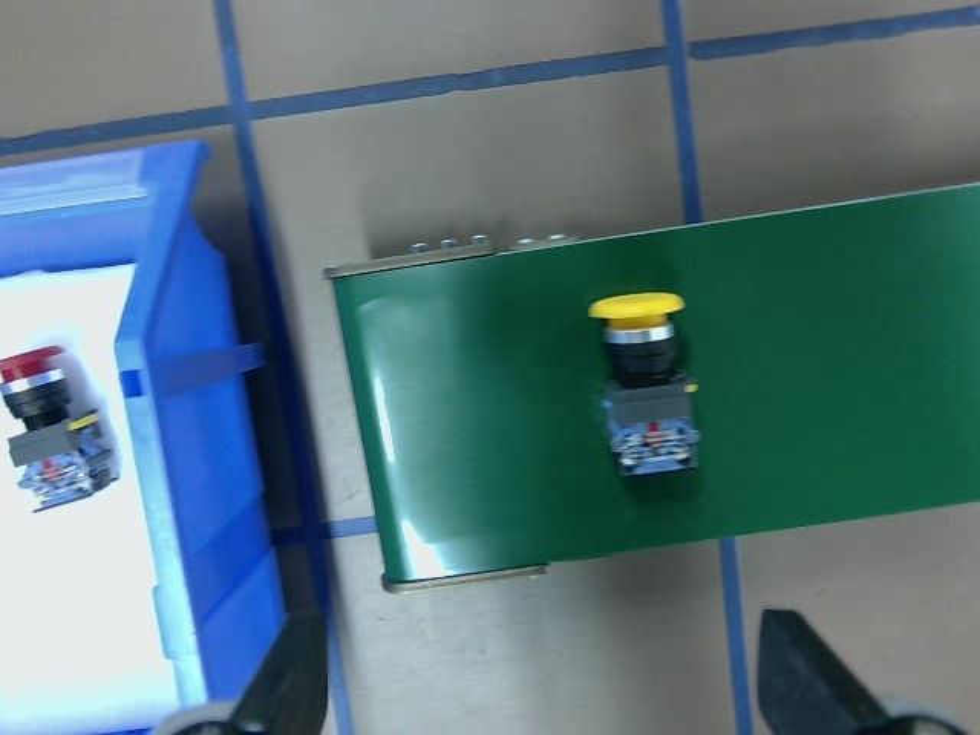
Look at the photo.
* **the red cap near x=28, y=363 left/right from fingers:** Left: 24 centimetres.
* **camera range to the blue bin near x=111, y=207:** 33 centimetres.
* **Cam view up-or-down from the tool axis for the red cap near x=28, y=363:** Up.
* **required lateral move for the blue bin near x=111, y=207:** Left.
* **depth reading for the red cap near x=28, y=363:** 34 centimetres.
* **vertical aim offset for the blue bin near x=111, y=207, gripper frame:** Up: 11 centimetres.
